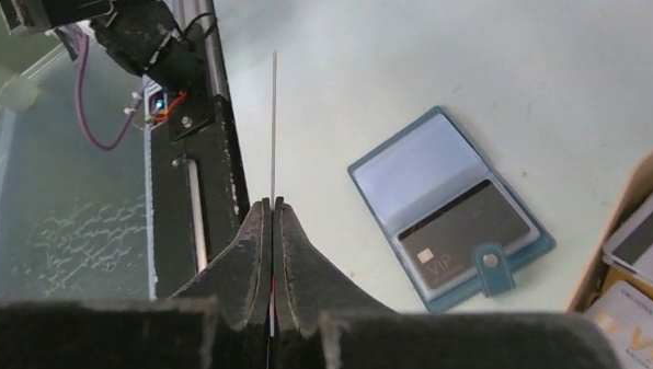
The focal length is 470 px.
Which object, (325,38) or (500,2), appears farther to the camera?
(325,38)

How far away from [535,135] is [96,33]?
1.508 ft

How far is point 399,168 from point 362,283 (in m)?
0.105

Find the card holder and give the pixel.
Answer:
[450,207]

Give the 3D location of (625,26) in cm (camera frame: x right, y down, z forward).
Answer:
(24.1, -12.9, 40.0)

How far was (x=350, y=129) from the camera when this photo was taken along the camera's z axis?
0.482m

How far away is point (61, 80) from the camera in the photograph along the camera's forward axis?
82.8 centimetres

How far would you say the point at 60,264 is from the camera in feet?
1.976

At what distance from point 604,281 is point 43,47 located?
3.673 ft

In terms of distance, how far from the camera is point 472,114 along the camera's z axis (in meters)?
0.428

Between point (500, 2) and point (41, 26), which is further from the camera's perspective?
point (500, 2)

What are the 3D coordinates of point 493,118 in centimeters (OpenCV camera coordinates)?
(14.2, -5.7, 41.8)

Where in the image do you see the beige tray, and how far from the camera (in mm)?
(625,192), 310 mm

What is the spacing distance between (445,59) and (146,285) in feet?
1.301

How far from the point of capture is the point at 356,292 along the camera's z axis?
8.2 centimetres

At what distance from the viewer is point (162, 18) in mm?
535

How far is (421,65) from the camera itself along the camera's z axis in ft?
1.556

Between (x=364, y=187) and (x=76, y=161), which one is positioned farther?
(x=76, y=161)

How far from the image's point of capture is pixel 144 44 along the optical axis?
1.728 feet
